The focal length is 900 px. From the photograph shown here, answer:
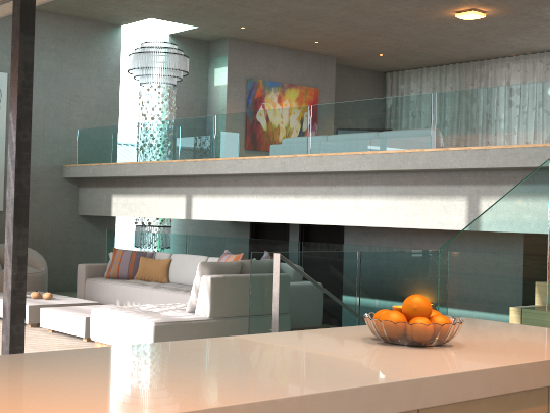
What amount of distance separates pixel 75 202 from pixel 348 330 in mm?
11243

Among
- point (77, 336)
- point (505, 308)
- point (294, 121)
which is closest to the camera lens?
point (505, 308)

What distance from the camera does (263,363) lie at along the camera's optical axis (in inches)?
96.2

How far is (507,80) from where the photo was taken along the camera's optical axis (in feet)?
55.2

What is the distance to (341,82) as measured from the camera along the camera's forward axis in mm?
18082

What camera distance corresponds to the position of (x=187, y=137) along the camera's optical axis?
38.8 feet

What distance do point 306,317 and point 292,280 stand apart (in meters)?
0.38

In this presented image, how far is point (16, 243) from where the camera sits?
6.32 meters

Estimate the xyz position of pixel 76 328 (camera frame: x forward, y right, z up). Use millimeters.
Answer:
(8742, -1955, -1205)

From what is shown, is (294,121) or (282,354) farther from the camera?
(294,121)

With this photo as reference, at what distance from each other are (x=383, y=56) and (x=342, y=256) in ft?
30.7

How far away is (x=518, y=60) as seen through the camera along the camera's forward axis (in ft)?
54.9

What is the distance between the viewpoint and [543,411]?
2761 mm

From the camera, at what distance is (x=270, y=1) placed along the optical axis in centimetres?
1273

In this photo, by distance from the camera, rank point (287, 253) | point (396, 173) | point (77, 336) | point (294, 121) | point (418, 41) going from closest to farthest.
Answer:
point (287, 253) < point (77, 336) < point (396, 173) < point (294, 121) < point (418, 41)

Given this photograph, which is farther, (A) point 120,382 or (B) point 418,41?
(B) point 418,41

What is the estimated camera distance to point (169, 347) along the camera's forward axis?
266 centimetres

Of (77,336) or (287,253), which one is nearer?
(287,253)

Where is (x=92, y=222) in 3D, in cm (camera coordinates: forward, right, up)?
(1415, -290, -26)

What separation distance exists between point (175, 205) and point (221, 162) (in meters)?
1.45

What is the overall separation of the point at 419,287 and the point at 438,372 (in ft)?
22.5

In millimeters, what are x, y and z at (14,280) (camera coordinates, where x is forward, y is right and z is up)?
(6316, -1859, -534)

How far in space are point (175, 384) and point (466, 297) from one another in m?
4.27
